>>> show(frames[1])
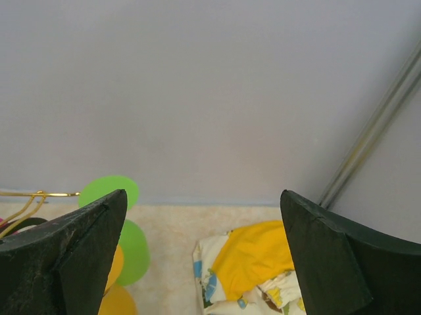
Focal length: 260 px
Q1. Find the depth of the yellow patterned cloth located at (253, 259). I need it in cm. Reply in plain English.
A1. Measured from the camera, the yellow patterned cloth located at (253, 259) is 51.7 cm away.

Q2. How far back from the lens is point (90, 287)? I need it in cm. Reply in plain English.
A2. From the lens, point (90, 287) is about 10.3 cm away.

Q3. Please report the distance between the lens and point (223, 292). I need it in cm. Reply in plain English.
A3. Relative to the camera, point (223, 292) sits at a depth of 45.7 cm.

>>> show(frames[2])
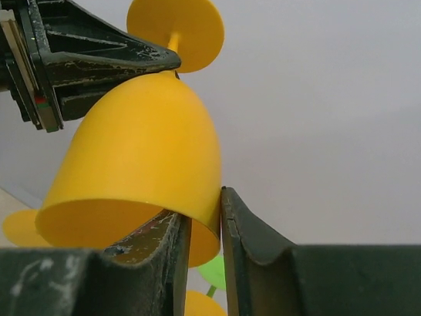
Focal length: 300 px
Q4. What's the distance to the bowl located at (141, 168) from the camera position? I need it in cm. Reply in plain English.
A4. The depth at the bowl located at (141, 168) is 12.3 cm.

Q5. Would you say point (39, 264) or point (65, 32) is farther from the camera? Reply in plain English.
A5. Between point (65, 32) and point (39, 264), the one that lies farther from the camera is point (65, 32).

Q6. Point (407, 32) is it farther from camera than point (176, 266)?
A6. yes

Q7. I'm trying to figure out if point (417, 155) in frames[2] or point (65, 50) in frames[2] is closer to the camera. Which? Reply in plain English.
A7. From the camera's viewpoint, the closer of point (417, 155) in frames[2] and point (65, 50) in frames[2] is point (65, 50) in frames[2].

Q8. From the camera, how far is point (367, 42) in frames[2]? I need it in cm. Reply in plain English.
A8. Point (367, 42) in frames[2] sits 50.3 cm from the camera.

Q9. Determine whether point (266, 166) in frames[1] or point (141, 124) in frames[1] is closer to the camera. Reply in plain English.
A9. Out of point (266, 166) in frames[1] and point (141, 124) in frames[1], closest to the camera is point (141, 124) in frames[1].

